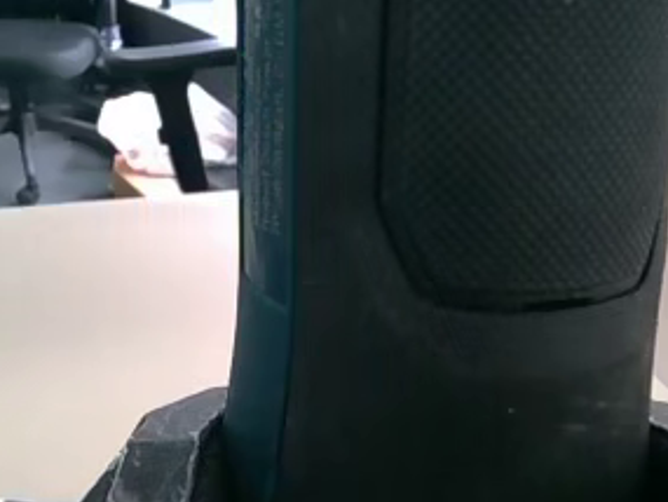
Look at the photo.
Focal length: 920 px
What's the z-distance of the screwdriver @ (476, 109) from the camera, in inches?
about 2.5 inches
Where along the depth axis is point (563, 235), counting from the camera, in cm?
about 6.7 centimeters
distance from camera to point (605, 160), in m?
about 0.067 meters
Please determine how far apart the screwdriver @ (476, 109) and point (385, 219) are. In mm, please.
about 10 millimeters
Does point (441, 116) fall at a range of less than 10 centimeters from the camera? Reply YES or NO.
YES
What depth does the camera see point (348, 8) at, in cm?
about 6.4 centimeters
